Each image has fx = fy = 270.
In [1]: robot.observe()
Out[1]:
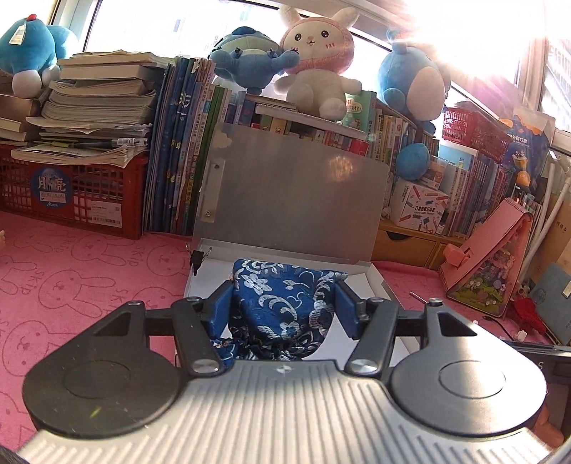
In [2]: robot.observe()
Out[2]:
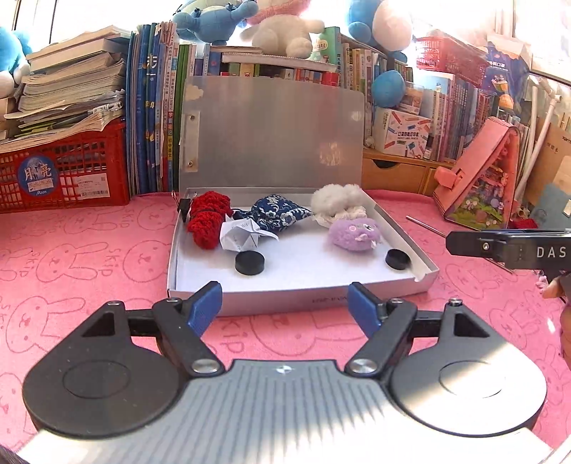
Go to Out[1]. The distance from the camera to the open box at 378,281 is 0.42 m.
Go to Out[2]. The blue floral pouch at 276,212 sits 0.36 m from the camera.
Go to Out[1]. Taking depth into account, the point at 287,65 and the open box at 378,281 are 0.40 m apart.
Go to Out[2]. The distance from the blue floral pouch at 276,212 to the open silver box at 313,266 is 0.09 m.
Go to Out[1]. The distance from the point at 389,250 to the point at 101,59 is 0.63 m.
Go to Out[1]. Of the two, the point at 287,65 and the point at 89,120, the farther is the point at 287,65.
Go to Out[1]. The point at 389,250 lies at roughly 0.53 m from the camera.
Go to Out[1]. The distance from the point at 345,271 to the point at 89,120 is 0.48 m.
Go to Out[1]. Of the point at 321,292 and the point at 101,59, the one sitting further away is the point at 101,59.
